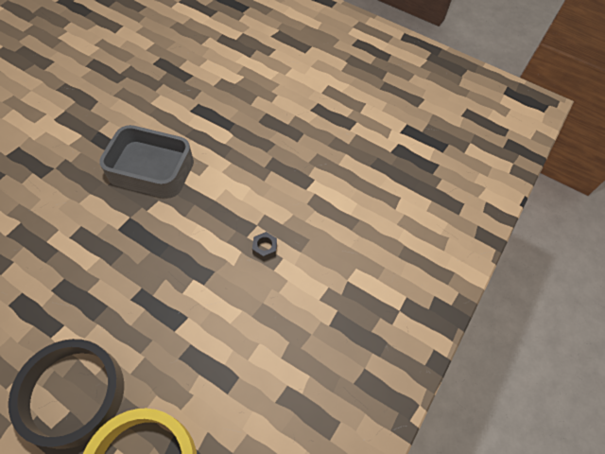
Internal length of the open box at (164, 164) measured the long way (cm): 8.2
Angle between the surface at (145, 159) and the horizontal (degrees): 0
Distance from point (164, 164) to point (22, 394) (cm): 28.0
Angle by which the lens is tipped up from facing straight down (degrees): 29
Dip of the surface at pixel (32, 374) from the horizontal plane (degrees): 89
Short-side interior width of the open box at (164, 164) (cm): 6.0
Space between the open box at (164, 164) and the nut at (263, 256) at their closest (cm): 11.0
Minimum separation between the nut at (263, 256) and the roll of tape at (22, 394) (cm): 17.1
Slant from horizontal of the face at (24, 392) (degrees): 90
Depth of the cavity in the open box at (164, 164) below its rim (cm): 2.5
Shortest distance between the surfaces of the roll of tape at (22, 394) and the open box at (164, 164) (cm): 17.8
